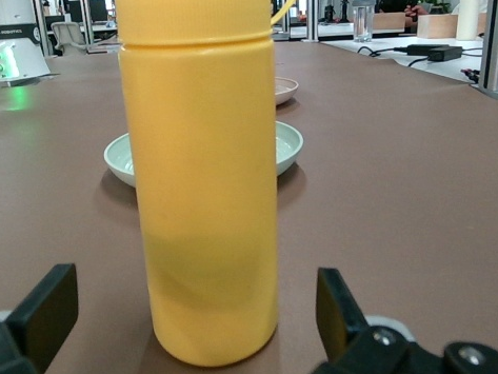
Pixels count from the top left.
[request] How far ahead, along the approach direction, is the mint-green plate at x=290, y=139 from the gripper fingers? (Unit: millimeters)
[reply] 270 millimeters in the pointing direction.
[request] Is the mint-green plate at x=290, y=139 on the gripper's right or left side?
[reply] I'm going with right.
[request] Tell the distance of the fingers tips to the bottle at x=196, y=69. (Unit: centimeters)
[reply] It's 8.3 centimeters.
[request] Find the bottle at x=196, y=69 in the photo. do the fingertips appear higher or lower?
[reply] The fingertips are lower in the photo.
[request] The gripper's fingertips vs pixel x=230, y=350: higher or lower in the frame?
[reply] In the frame, the gripper's fingertips appear higher than pixel x=230, y=350.
